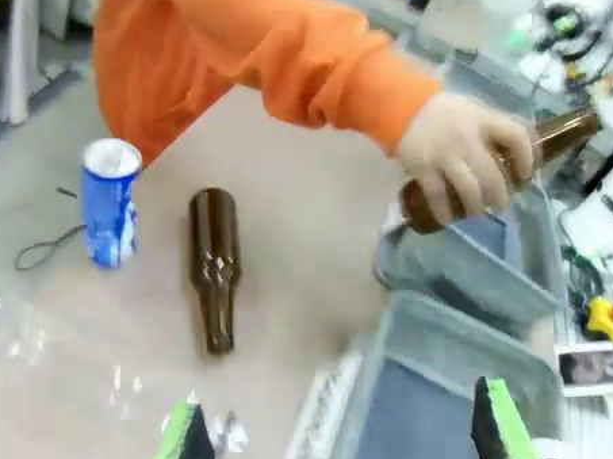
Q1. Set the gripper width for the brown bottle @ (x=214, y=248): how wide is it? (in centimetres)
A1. approx. 5.0 cm

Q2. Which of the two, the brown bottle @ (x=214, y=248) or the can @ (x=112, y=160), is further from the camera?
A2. the brown bottle

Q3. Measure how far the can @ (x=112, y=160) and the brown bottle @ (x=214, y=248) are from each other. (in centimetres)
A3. approx. 13.5 cm

